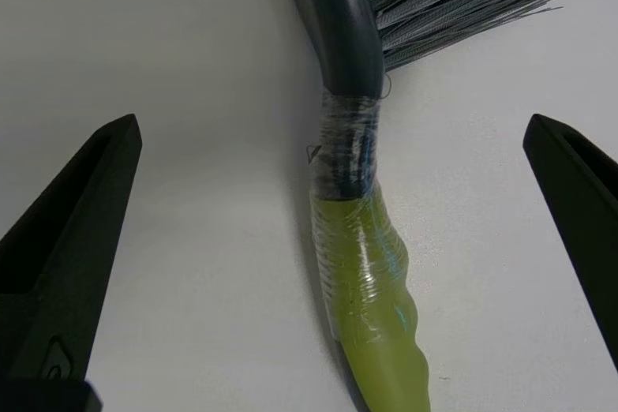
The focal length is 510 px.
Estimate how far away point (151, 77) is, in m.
0.17
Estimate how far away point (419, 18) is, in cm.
14.4
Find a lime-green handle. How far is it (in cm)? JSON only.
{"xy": [358, 243], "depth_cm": 15.3}
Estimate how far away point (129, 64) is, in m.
0.17
